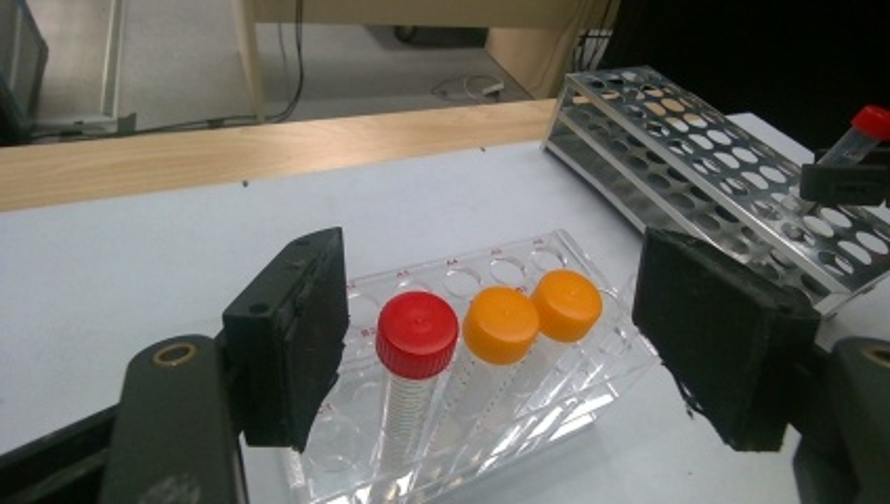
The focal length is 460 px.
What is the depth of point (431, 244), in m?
0.315
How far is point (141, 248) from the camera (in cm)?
27.0
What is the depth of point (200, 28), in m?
2.012
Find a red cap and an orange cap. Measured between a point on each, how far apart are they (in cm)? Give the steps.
Red cap: pixel (418, 320), depth ≈ 11.5 cm
Orange cap: pixel (502, 316), depth ≈ 12.8 cm
Offset across the image ≈ 2.3 cm
Depth offset = 12.8 − 11.5 = 1.3 cm
Distance = √(offset across the image² + depth offset²) = √(2.3² + 1.3²) = 2.6 cm
